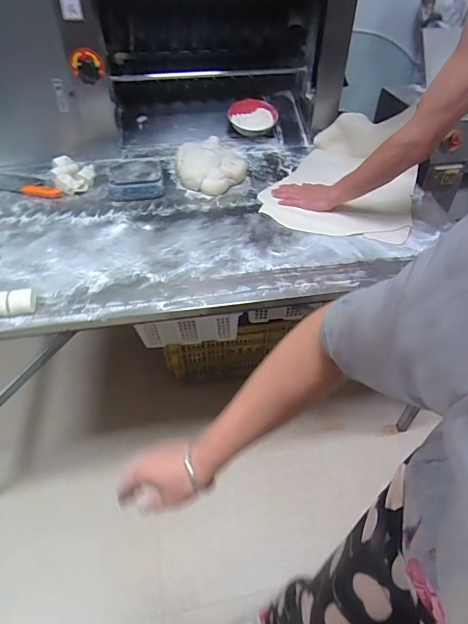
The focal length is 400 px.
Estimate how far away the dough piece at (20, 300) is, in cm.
83.2
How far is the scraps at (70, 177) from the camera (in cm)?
123.0
